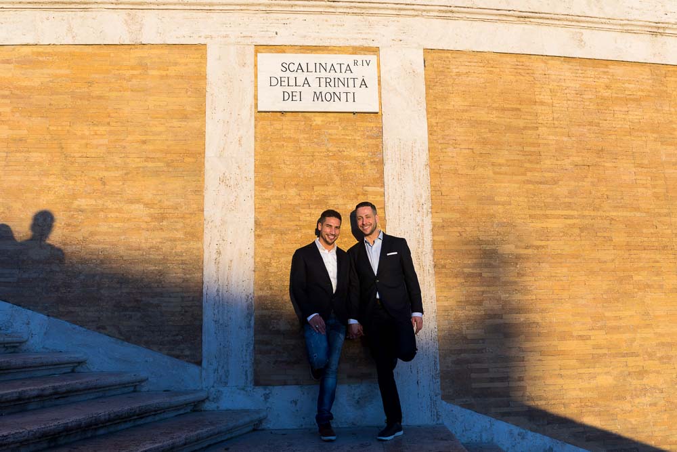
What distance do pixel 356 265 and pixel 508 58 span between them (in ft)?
10.3

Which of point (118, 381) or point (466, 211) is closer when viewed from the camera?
point (118, 381)

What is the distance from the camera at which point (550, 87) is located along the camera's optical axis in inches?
239

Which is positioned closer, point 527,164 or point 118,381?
point 118,381

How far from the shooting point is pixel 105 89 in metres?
5.62

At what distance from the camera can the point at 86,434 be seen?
11.7ft

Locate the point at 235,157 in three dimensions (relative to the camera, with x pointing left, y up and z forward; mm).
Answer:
(1081, 716, 5527)

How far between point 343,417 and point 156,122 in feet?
11.7

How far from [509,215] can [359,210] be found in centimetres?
186

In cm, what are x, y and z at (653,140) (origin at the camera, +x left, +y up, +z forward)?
(-366, 99, 613)

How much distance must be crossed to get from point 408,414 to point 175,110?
3.93m

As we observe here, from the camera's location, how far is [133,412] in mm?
3967

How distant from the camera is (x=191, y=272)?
5.28 m

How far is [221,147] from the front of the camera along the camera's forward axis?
18.2 feet

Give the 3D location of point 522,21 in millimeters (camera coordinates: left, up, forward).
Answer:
(-2127, 2366, 6105)

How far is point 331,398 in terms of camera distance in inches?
176

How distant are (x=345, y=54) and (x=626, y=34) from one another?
134 inches

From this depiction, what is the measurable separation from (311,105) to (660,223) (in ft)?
13.5

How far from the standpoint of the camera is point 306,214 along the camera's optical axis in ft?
17.9

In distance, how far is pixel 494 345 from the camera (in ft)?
17.7
